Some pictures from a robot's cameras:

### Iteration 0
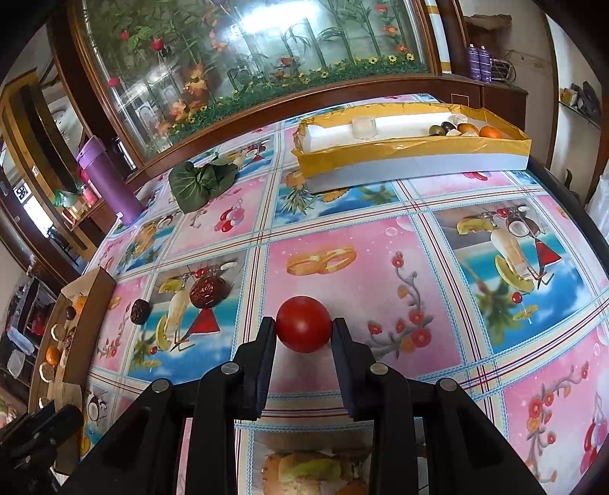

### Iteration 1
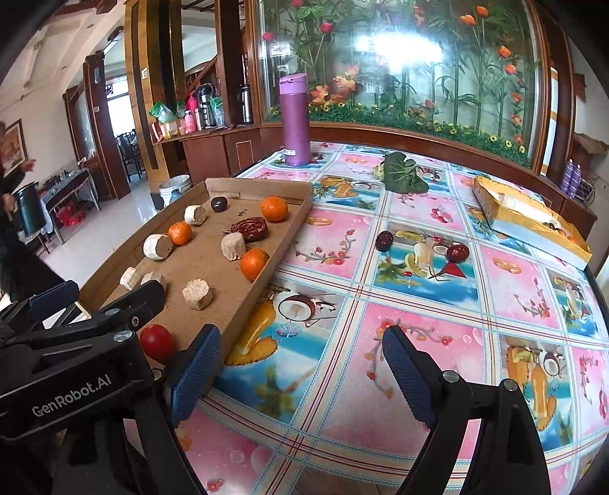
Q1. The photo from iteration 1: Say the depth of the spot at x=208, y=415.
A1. 5.2 inches.

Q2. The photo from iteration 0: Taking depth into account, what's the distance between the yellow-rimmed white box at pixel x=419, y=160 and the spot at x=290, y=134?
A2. 10.5 inches.

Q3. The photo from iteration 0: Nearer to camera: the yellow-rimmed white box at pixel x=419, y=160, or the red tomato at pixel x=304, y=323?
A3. The red tomato.

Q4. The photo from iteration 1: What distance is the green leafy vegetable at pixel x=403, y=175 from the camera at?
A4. 15.1 inches.

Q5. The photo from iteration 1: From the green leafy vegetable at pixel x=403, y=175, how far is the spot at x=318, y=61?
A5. 46.4 inches.

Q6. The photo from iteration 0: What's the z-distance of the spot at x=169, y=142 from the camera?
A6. 43.0 inches.

